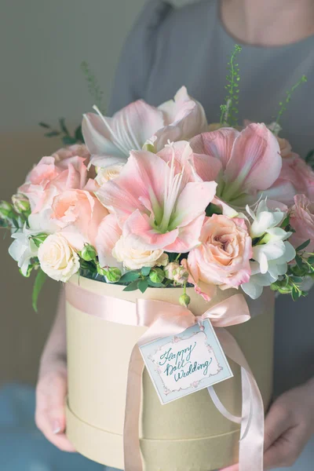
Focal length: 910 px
Q: What's the minimum gripper opening that fits around the gift tag at column 186, row 362 (centimeters)?
A: 7.9 centimeters wide.
Q: Estimate depth: the gift tag at column 186, row 362. In centimeters, please.
A: It's about 94.1 centimeters away.
